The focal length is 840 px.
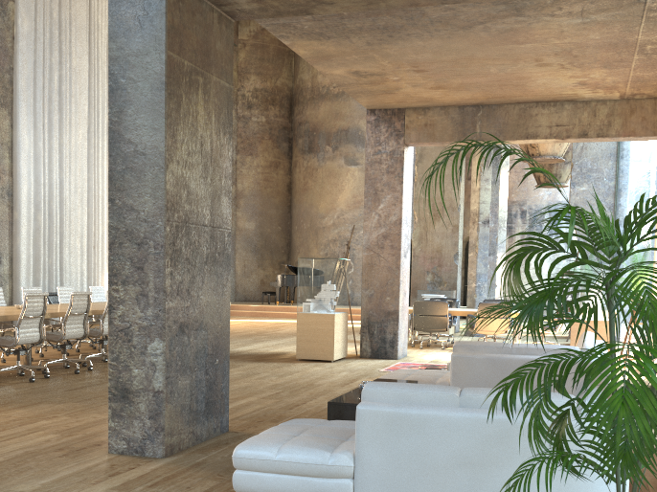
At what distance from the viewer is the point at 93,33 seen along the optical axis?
20.2m

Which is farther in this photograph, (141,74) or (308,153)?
(308,153)

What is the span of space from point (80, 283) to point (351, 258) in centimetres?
1007

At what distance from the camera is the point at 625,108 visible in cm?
1225

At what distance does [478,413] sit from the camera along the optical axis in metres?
4.16

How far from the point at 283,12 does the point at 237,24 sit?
908 inches

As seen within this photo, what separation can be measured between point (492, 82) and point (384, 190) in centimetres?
255

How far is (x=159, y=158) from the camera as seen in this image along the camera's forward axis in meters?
5.76

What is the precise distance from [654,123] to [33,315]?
870cm

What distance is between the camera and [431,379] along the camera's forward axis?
760 cm

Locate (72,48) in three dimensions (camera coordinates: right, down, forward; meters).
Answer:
(-5.72, -4.37, 19.38)

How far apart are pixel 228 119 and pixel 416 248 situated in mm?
13674

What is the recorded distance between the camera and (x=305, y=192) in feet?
92.8

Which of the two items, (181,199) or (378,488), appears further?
(181,199)

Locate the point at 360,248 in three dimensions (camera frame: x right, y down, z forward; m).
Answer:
(1.03, 0.10, 27.20)

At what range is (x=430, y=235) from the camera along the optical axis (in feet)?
65.6

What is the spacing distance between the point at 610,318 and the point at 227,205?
4.08m

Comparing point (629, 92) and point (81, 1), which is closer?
point (629, 92)

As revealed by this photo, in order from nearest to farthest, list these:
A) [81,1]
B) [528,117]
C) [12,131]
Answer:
[528,117]
[12,131]
[81,1]

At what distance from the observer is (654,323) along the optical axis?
9.08 ft

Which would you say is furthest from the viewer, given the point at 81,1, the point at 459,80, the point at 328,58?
the point at 81,1

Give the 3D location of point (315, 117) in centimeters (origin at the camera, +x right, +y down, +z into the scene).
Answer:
(-43, -413, 2807)

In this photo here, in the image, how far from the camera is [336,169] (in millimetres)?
27503
